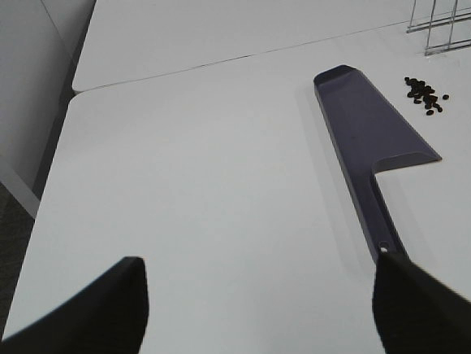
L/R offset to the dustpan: right 15.2 cm
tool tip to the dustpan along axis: 41.1 cm
